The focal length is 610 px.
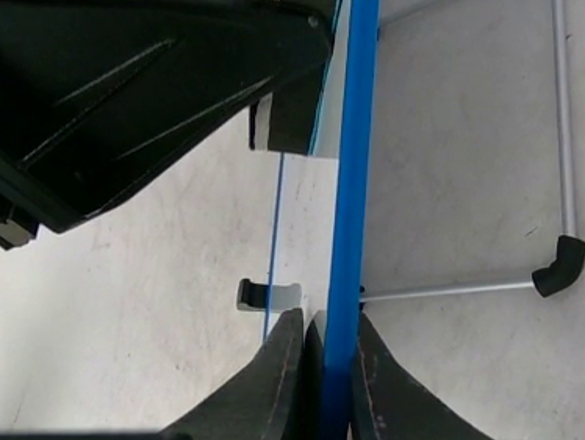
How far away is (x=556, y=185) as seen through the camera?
24.1 cm

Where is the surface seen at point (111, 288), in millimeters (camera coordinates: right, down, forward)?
(-143, 55, 491)

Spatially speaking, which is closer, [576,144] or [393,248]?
[576,144]

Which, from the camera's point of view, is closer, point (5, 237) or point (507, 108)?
point (5, 237)

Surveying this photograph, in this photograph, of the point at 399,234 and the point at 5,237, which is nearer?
the point at 5,237

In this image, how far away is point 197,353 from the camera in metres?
0.39

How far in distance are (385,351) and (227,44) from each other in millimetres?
84

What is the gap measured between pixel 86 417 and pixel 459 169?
0.35 meters

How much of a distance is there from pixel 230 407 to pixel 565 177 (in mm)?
195

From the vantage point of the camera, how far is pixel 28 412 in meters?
0.55

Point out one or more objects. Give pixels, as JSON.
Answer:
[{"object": "wire stand", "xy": [562, 107]}]

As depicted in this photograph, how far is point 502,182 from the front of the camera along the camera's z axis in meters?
0.26

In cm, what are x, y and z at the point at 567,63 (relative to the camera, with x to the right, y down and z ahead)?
(11.5, -6.5, 25.1)

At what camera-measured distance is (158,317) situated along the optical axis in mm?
431

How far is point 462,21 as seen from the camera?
29.7 cm

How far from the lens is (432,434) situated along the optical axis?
78 mm

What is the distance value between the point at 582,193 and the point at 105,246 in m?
0.39

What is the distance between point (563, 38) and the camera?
0.25m
